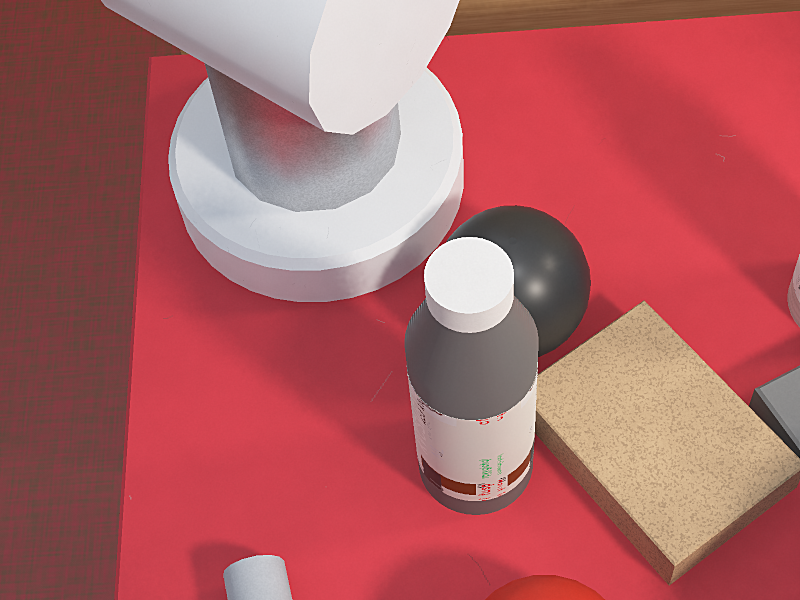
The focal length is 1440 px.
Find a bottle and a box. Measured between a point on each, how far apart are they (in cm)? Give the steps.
Bottle: at (472, 379), depth ≈ 50.1 cm
Box: at (660, 441), depth ≈ 58.4 cm
Offset across the image ≈ 8.6 cm
Depth offset = 58.4 - 50.1 = 8.3 cm
Total distance = √(offset across the image² + depth offset²) = √(8.6² + 8.3²) = 12.0 cm
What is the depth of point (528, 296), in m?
0.58
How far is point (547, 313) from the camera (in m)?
0.59
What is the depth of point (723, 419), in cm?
58.7
